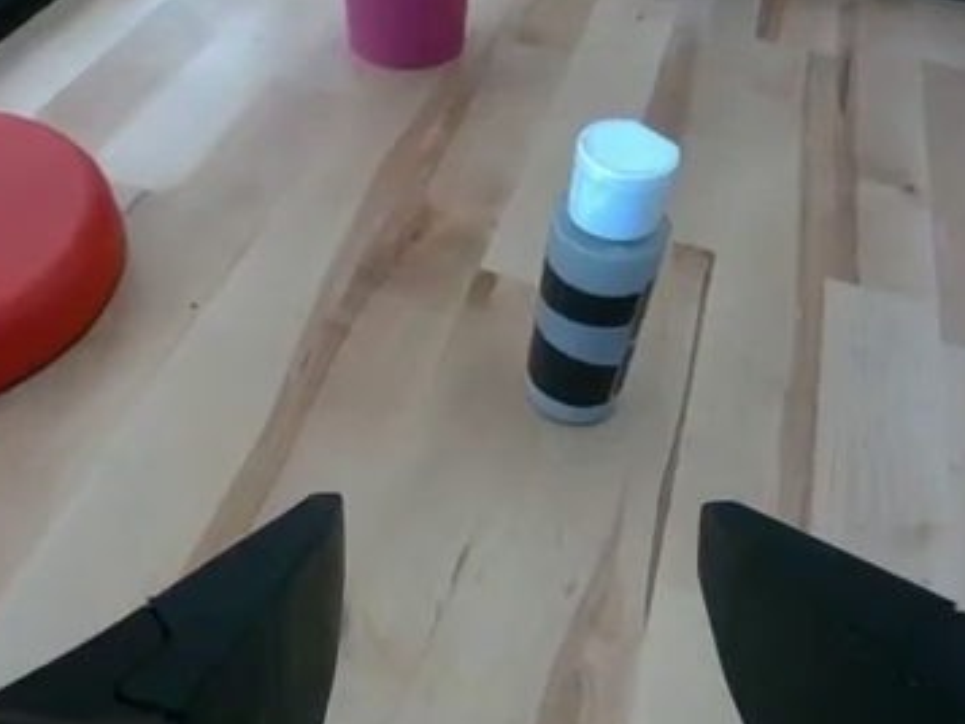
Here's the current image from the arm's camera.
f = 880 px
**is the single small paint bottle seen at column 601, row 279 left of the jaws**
no

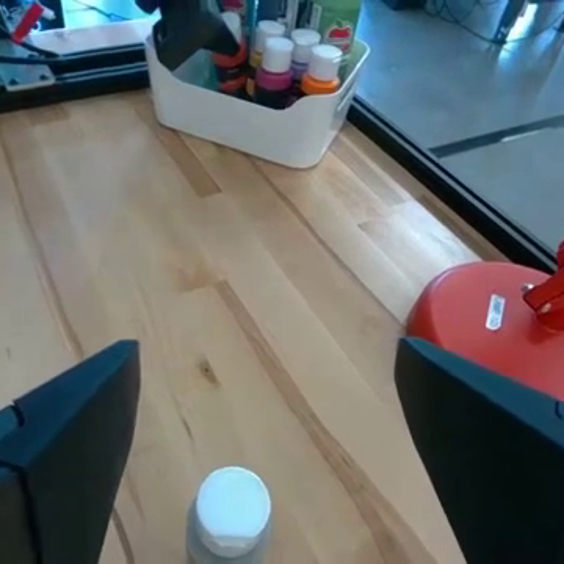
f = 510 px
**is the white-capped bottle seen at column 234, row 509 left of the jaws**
yes

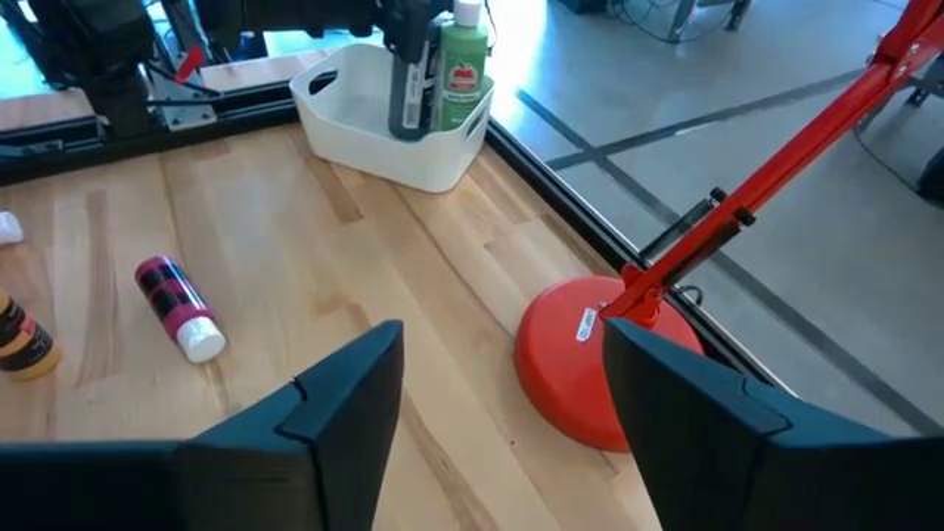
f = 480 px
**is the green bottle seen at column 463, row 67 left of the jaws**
yes

